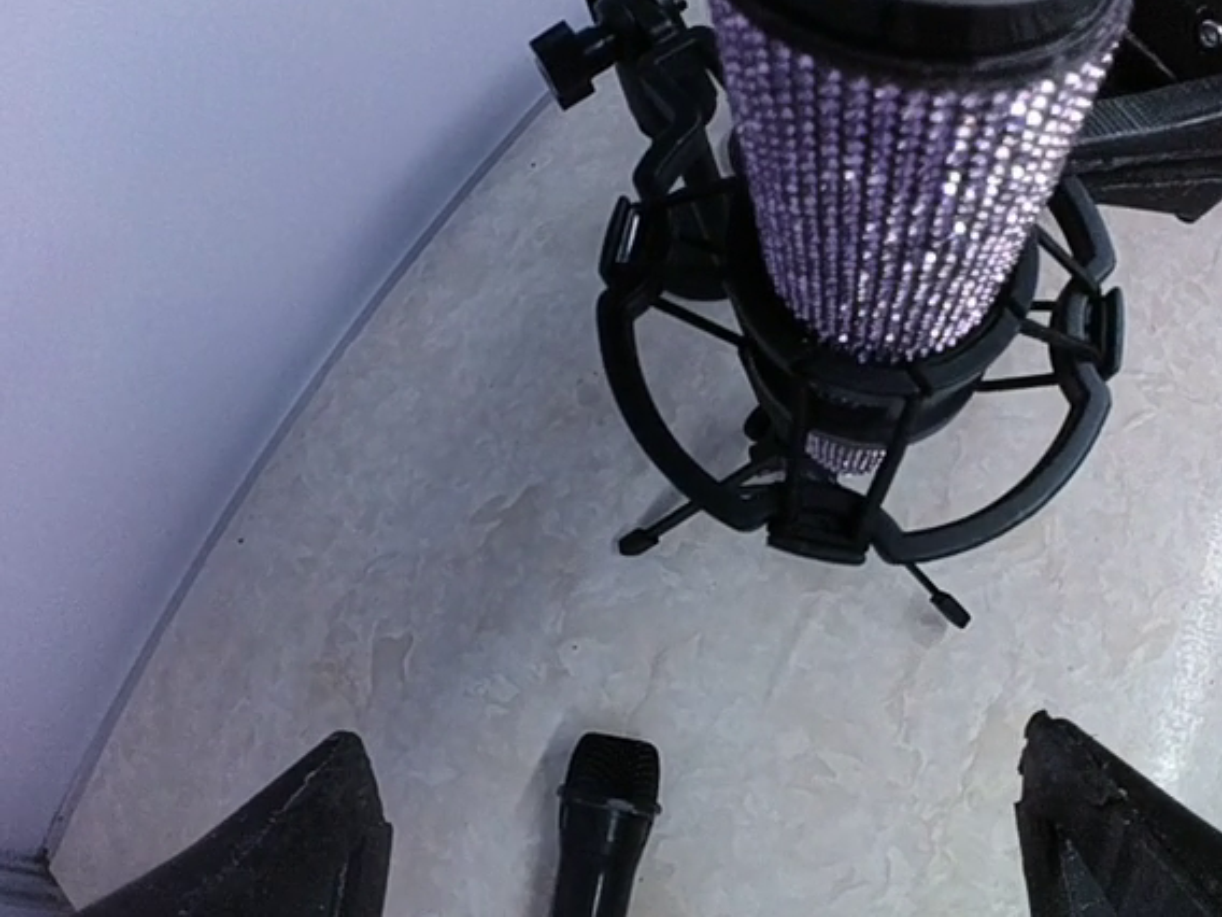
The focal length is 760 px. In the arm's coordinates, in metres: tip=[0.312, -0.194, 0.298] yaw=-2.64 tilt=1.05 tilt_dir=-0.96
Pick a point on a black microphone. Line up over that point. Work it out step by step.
Black microphone: at (609, 793)
Where the gripper would land: (810, 823)
Offset right in the image: about -0.087 m
Offset up in the image: about 0.016 m
Image right, in the arm's axes = (cos(yaw), sin(yaw)) = (cos(-2.64), sin(-2.64)) = (-0.877, -0.481)
Image up, in the arm's axes = (-sin(yaw), cos(yaw)) = (0.481, -0.877)
Move = offset right * image right + offset up * image up = -0.087 * (-0.877, -0.481) + 0.016 * (0.481, -0.877) = (0.084, 0.028) m
New position = tip + move = (0.312, -0.194) + (0.084, 0.028) = (0.396, -0.166) m
Distance to move = sqrt(0.084^2 + 0.028^2) = 0.089 m
Lined up before moving (within 0.02 m)? 0.089 >= 0.02, so no
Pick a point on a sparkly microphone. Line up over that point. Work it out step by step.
Sparkly microphone: at (919, 35)
Where the gripper would land: (810, 823)
Offset right in the image: about 0.032 m
Offset up in the image: about 0.042 m
Image right, in the arm's axes = (cos(yaw), sin(yaw)) = (cos(-2.64), sin(-2.64)) = (-0.877, -0.481)
Image up, in the arm's axes = (-sin(yaw), cos(yaw)) = (0.481, -0.877)
Move = offset right * image right + offset up * image up = 0.032 * (-0.877, -0.481) + 0.042 * (0.481, -0.877) = (-0.008, -0.052) m
New position = tip + move = (0.312, -0.194) + (-0.008, -0.052) = (0.304, -0.246) m
Distance to move = sqrt((-0.008)^2 + (-0.052)^2) = 0.053 m
Lined up before moving (within 0.02 m)? 0.053 >= 0.02, so no
